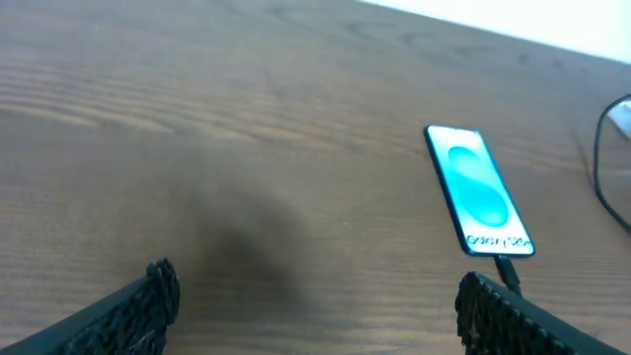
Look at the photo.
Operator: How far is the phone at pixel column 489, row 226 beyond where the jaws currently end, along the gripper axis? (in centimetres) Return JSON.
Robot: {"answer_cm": 17.9}
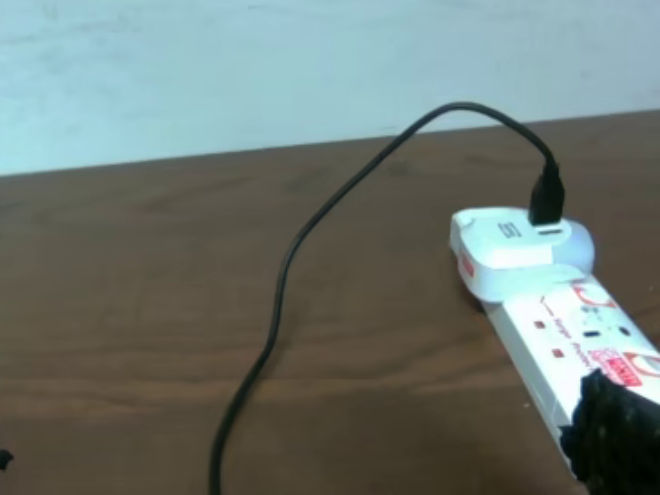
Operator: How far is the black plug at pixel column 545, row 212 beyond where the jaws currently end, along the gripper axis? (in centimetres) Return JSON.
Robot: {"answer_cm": 23.3}
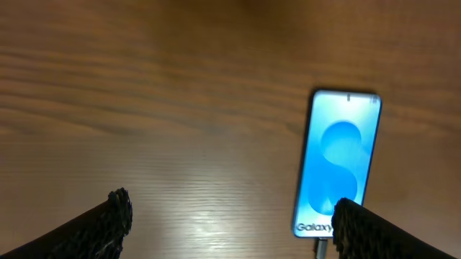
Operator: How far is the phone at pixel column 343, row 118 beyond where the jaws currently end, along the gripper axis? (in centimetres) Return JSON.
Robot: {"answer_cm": 14.1}
